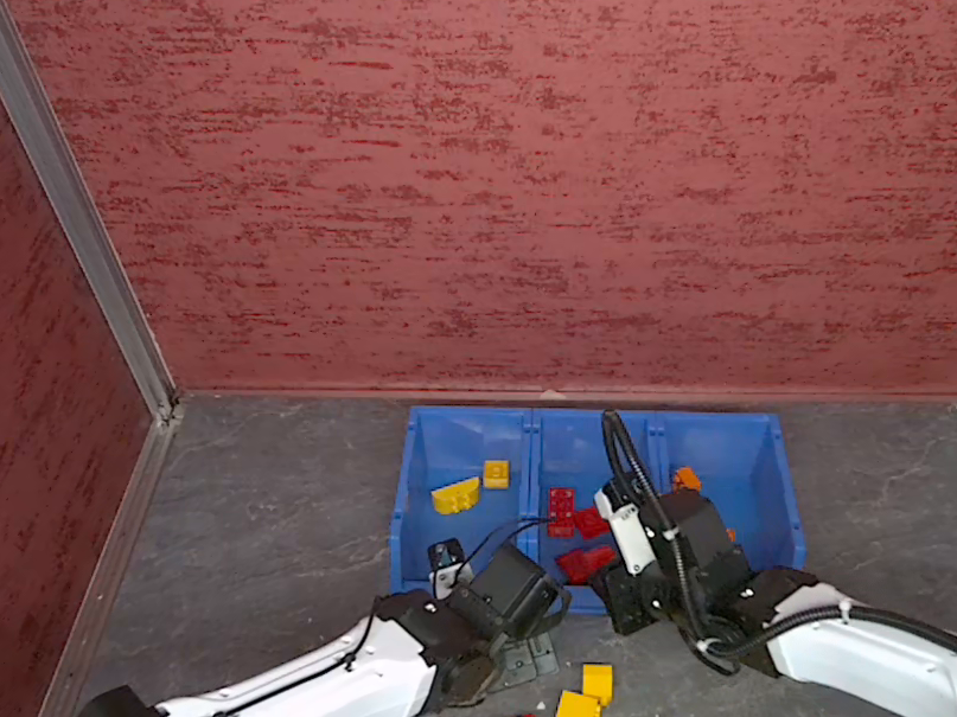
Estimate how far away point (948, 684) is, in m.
0.517
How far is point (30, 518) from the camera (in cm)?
97.2
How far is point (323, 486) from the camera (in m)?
1.139
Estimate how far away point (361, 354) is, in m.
1.214
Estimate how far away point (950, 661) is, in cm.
52.9
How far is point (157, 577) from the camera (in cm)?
105.5
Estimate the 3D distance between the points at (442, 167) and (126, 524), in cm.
63.5
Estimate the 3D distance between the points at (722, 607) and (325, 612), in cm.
53.0
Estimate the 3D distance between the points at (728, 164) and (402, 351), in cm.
50.5
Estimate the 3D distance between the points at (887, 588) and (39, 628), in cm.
100.6
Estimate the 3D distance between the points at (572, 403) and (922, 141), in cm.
55.0
